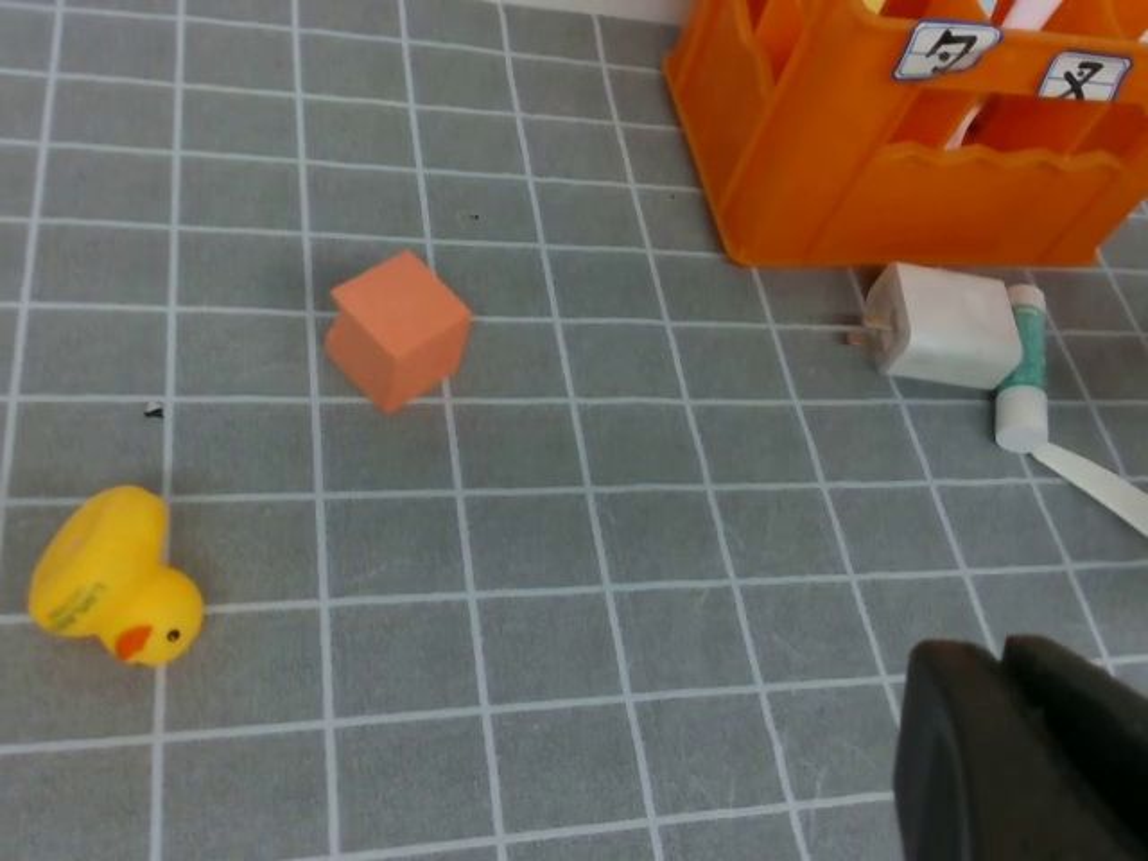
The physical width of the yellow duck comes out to 5 centimetres.
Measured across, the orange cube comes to 5 centimetres.
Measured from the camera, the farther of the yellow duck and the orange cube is the orange cube.
